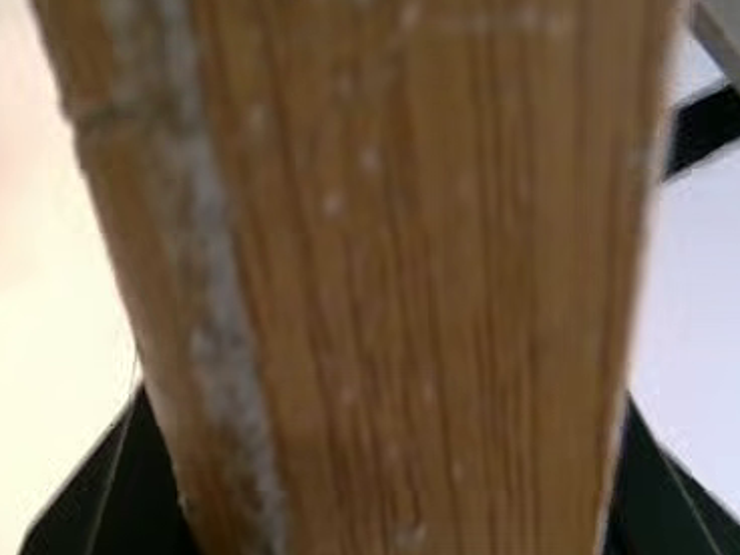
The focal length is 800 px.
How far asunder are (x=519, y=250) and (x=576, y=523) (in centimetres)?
2.1

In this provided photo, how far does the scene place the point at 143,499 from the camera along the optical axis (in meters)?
0.063

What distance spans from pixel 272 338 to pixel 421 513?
1.7cm

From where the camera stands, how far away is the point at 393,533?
0.188 ft

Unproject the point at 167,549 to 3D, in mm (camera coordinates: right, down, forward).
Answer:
(-16, 21, 59)

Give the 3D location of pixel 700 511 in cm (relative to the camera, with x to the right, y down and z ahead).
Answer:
(2.8, 2.0, 6.9)

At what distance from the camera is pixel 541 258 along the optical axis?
0.052m

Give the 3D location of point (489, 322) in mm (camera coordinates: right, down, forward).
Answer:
(8, 3, 53)

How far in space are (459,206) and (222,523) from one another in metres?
0.029

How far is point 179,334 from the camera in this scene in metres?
0.052

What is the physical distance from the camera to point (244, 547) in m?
0.058

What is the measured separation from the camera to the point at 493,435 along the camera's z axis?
2.16 inches

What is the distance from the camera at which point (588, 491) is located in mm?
57

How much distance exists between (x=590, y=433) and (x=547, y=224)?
0.049ft

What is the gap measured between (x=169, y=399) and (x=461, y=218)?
23 mm

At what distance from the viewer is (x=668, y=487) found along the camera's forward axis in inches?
2.75

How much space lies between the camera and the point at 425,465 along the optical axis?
0.055 m
